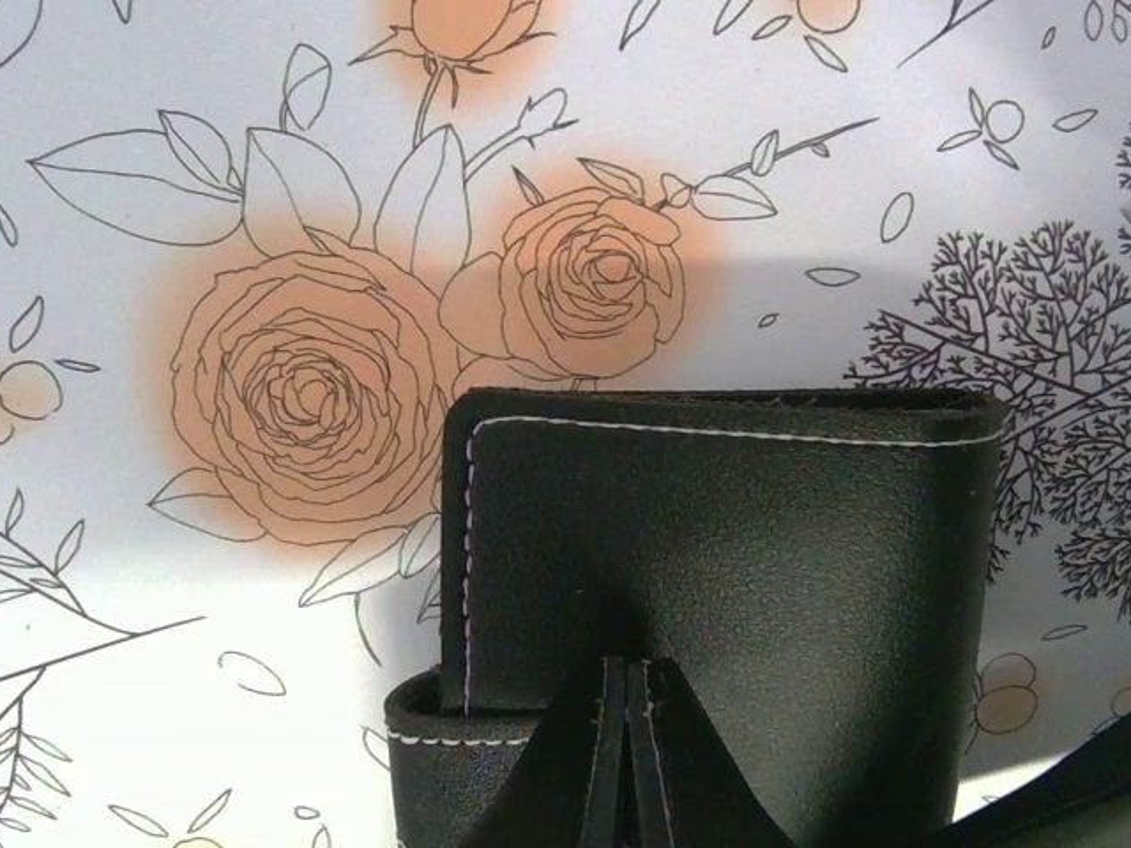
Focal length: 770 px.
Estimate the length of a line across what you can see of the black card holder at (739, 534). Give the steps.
True size ≈ 7.5 cm
Edge pixels: (442, 619), (979, 619)
Size in pixels = 979 − 442 = 537 px
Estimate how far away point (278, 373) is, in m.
0.105
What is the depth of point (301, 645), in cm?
11.3
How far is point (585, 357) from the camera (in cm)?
10.9
